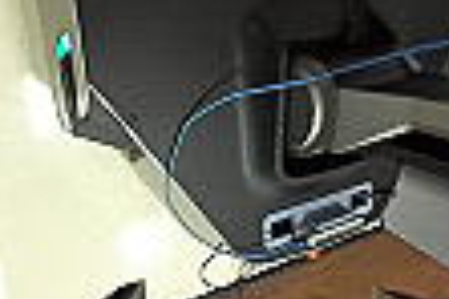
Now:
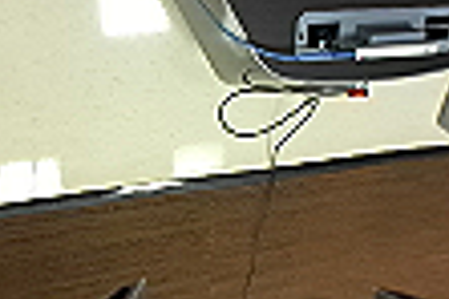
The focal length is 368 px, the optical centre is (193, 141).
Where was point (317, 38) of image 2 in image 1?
[279, 231]
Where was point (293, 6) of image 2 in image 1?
[257, 211]
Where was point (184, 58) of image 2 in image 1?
[151, 207]
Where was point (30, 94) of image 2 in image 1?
[9, 268]
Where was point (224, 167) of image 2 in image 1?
[196, 288]
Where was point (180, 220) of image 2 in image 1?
out of view
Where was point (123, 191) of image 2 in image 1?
out of view
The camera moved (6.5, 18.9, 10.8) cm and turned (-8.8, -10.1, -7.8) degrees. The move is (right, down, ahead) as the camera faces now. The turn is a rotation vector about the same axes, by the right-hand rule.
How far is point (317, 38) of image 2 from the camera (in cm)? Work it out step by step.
Same point in image 1: (279, 231)
Lens distortion: small
Corrected for the turn = (279, 231) rotated by (8.8, 10.1, 7.8) degrees = (338, 192)
Parallax in y = 192 - 38 = 154 px
Pixels from centre = 192 - 141 = 51 px
Depth = (focal length * move down - pixels from centre * move ahead) / parallax = (368 * 18.9 - 51 * 10.8) / 154 = (6955.2 - 550.8) / 154 = 6404.4 / 154 = 41.6 cm
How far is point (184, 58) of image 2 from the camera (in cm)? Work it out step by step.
Same point in image 1: (151, 207)
Lens distortion: small
Corrected for the turn = (151, 207) rotated by (8.8, 10.1, 7.8) degrees = (212, 148)
Parallax in y = 148 - 58 = 90 px
Pixels from centre = 148 - 141 = 7 px
Depth = (focal length * move down - pixels from centre * move ahead) / parallax = (368 * 18.9 - 7 * 10.8) / 90 = (6955.2 - 75.6) / 90 = 6879.6 / 90 = 76.4 cm
